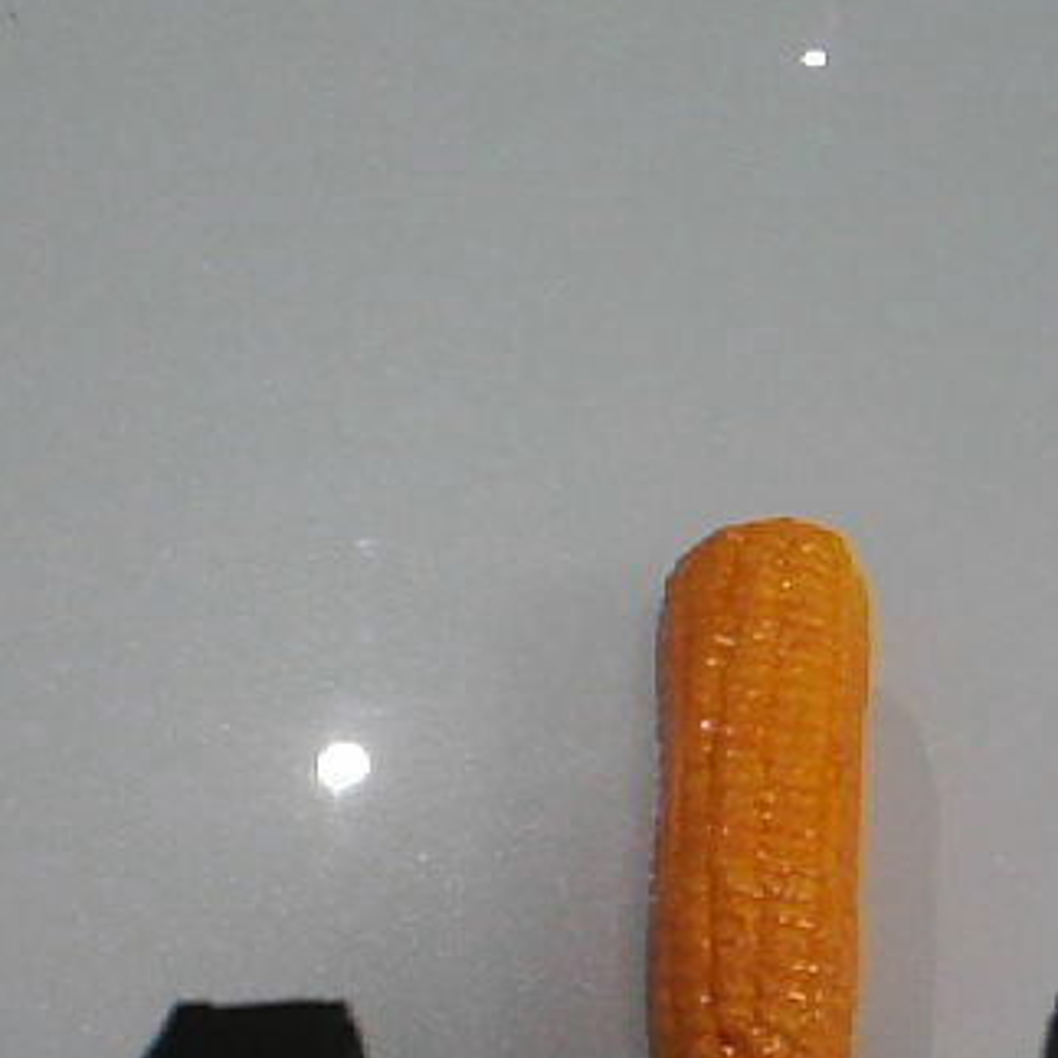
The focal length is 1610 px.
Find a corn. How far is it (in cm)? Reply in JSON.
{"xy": [764, 850], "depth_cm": 29.3}
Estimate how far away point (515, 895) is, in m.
0.34
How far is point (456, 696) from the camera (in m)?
0.36
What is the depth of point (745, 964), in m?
0.28
